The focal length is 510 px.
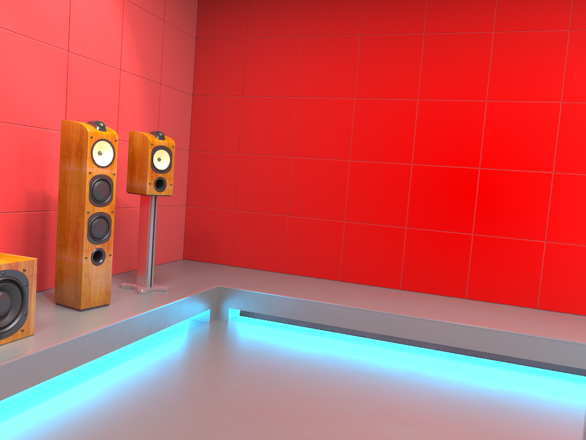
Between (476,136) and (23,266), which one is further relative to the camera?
(476,136)

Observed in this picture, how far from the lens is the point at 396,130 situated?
158 inches

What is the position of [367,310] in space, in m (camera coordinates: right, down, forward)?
(0.49, 0.60, 3.34)

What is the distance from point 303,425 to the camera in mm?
2202

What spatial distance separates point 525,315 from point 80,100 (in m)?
3.33

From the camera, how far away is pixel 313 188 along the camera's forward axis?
4255 mm

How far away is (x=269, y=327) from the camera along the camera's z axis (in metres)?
3.62

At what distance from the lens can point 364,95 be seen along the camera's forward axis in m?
4.07

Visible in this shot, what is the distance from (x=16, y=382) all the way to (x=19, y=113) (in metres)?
1.57

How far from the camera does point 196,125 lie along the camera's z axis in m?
4.59

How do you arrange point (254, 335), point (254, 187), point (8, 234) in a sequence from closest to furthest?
1. point (8, 234)
2. point (254, 335)
3. point (254, 187)

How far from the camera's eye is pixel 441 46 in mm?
3857

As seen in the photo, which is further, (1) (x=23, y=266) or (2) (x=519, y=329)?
(2) (x=519, y=329)

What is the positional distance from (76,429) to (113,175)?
139 centimetres

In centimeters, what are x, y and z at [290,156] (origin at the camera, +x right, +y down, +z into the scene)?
(-2, -54, 431)

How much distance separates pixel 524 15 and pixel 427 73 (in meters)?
0.77

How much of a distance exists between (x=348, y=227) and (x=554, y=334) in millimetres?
1702

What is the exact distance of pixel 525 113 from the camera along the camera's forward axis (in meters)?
3.69

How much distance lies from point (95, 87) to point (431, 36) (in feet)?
8.17

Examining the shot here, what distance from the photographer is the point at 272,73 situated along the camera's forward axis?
4325 millimetres

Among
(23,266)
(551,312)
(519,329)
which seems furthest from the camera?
(551,312)

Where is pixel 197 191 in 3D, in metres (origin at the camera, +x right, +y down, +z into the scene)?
(-0.87, -0.26, 4.62)

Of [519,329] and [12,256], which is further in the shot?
[519,329]
